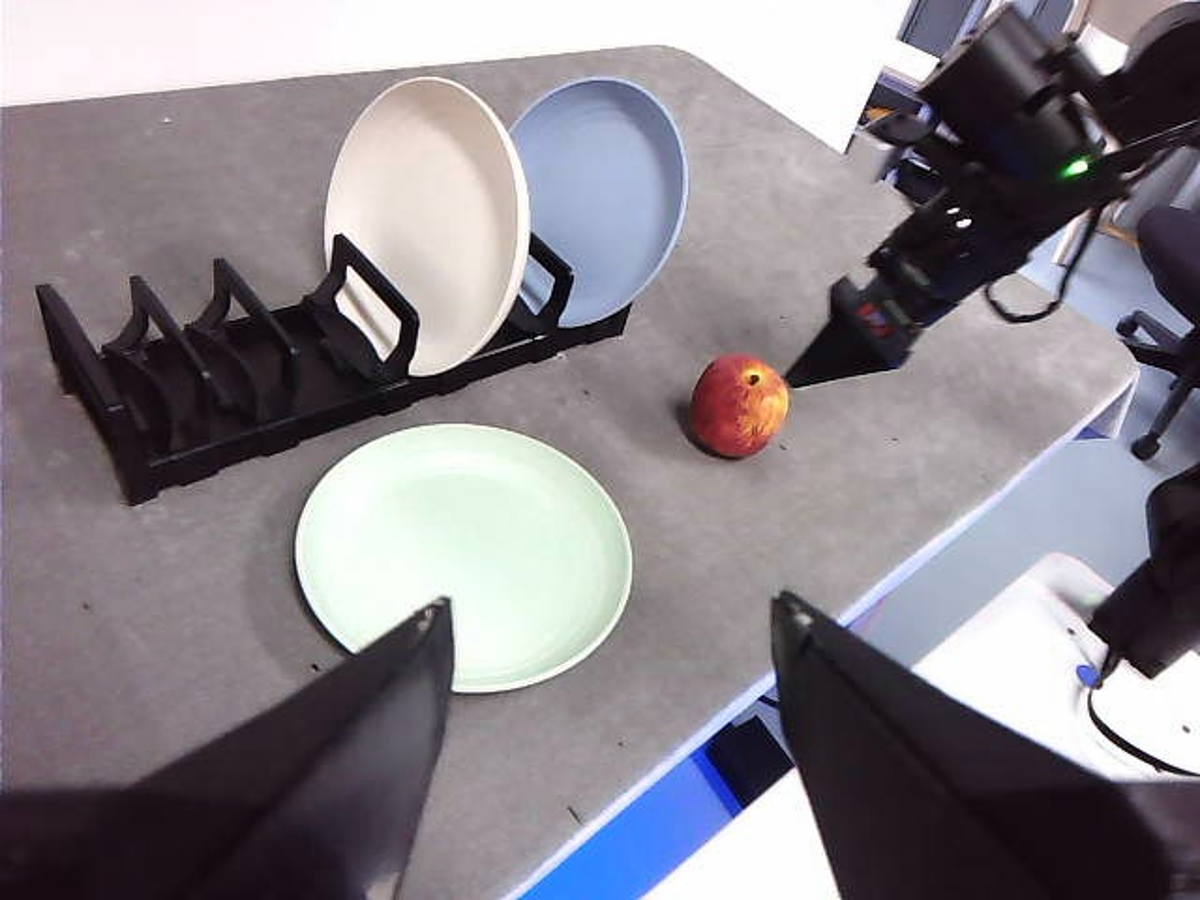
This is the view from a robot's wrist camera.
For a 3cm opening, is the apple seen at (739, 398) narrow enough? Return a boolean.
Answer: false
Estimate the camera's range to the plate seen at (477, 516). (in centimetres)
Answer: About 55.2cm from the camera.
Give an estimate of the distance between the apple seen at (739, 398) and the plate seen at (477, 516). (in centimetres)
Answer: About 20.8cm apart.
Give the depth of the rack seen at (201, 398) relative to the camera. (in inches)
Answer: The rack seen at (201, 398) sits about 20.6in away.
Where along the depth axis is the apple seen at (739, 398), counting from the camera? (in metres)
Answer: Around 0.618m.
